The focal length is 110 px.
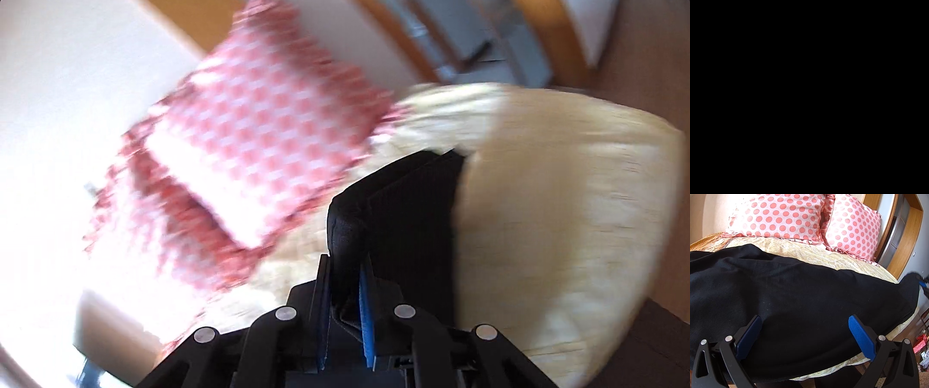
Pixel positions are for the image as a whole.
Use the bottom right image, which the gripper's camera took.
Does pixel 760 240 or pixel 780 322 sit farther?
pixel 760 240

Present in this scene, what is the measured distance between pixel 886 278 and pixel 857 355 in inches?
20.71

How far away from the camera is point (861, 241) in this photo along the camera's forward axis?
1.623 ft

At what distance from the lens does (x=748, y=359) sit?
7.3 centimetres

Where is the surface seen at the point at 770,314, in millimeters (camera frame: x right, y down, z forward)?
(-46, 28, 119)

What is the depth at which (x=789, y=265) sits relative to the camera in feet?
0.610

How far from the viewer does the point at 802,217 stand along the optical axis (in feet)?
1.277

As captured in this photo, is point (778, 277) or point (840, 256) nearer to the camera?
point (778, 277)

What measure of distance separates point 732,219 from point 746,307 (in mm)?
524

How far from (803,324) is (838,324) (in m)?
0.048

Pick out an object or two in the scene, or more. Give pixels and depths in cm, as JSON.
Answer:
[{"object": "pale yellow patterned cover", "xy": [806, 250], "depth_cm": 36.5}]

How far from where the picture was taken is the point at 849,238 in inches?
18.94

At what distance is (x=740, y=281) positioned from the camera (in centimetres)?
13.1

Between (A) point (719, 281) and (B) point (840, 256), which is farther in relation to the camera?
(B) point (840, 256)

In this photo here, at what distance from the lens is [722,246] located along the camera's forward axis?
0.243 m

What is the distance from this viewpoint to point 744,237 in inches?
13.46

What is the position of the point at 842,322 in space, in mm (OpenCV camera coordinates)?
(46, 43, 138)

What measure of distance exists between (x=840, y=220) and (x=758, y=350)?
602 millimetres
